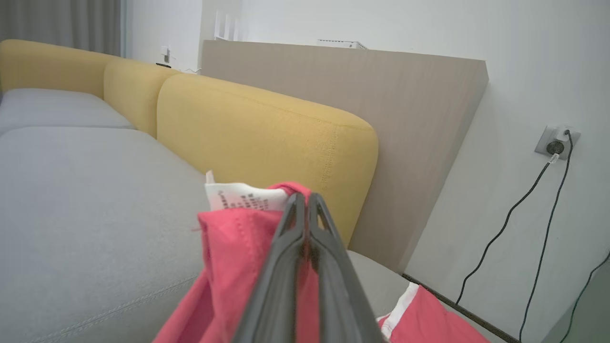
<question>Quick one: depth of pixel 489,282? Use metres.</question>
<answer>0.841 m</answer>
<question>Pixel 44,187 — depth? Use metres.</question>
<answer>0.527 m</answer>
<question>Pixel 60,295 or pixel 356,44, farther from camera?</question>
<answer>pixel 356,44</answer>
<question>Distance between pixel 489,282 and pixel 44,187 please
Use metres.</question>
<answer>1.402 m</answer>
